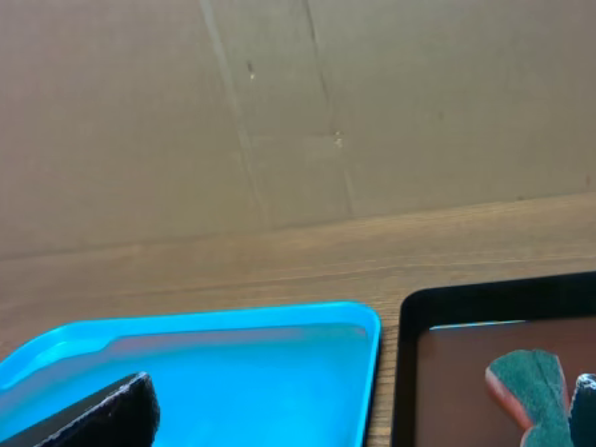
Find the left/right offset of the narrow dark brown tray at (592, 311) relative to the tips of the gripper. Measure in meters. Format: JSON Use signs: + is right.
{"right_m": 0.190}
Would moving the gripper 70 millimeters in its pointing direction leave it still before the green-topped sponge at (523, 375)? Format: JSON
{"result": true}
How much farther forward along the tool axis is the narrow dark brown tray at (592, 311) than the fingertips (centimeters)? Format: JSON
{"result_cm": 22.8}
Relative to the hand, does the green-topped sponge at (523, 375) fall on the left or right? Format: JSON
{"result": "right"}
